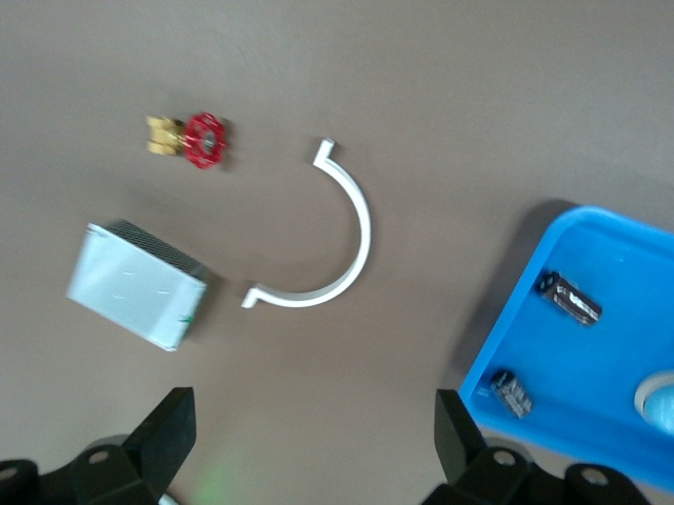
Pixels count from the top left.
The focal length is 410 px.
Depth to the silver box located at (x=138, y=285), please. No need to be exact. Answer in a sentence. The estimated depth of the silver box located at (x=138, y=285) from the camera is 17in.
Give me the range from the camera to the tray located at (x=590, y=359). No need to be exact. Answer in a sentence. The tray located at (x=590, y=359) has a depth from the camera of 18in.
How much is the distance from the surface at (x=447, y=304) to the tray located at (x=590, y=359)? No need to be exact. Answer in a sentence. distance from the surface at (x=447, y=304) to the tray located at (x=590, y=359) is roughly 7in
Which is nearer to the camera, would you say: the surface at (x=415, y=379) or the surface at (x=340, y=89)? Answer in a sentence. Between the surface at (x=415, y=379) and the surface at (x=340, y=89), the one that comes first in depth is the surface at (x=340, y=89).
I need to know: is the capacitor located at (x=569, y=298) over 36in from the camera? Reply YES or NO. NO
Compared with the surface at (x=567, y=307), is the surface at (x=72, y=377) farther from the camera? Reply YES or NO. YES
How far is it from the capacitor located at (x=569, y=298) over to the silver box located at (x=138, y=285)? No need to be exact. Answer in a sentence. The real-world distance between the capacitor located at (x=569, y=298) and the silver box located at (x=138, y=285) is approximately 17in.
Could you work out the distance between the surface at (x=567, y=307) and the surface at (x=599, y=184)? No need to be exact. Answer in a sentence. The vector from the surface at (x=567, y=307) to the surface at (x=599, y=184) has a length of 5in.
